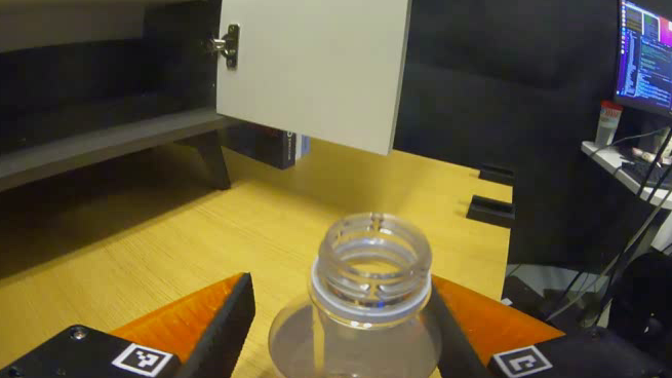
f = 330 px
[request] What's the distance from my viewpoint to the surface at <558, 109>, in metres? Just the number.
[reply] 0.835
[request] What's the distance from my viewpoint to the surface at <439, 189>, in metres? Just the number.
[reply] 0.517
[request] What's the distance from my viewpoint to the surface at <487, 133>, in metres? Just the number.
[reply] 0.988
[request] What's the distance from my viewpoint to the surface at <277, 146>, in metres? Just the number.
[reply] 0.515
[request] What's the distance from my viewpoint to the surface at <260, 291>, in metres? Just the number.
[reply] 0.307
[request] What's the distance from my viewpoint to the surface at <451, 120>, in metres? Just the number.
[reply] 1.020
